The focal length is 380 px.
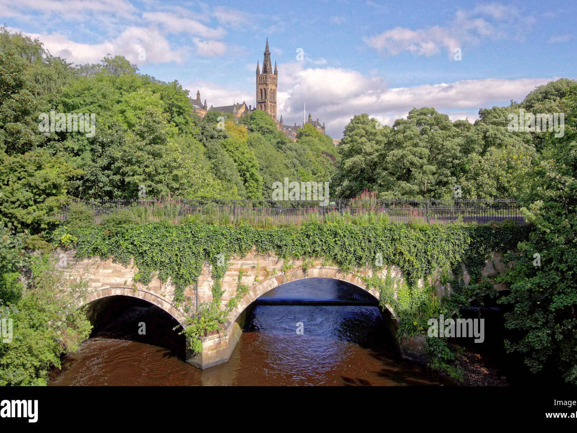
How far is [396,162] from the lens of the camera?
23352 mm

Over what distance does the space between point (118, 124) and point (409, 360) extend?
18.8m

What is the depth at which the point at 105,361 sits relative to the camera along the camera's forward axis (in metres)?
14.4

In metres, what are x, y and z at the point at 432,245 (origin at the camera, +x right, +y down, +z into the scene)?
(5.04, 1.00, 12.97)

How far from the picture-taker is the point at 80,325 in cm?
1312

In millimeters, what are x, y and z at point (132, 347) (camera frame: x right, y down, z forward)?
(-6403, 5382, 15665)

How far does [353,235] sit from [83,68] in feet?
126

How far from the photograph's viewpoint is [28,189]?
13688 millimetres

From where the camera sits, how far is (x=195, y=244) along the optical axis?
13475 millimetres

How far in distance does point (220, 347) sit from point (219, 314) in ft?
4.72

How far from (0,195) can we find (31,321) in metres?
4.06

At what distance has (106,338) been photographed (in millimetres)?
16534

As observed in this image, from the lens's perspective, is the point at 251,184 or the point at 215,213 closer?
the point at 215,213

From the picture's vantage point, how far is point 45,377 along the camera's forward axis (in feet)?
40.6

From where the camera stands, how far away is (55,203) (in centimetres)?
1371

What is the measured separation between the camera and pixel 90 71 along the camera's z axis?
129ft

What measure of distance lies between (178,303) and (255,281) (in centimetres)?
286

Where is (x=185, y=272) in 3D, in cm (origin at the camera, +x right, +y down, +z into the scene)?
(-362, 198, 1340)

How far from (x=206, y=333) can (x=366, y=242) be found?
6.55 meters

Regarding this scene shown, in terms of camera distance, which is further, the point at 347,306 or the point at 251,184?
the point at 251,184
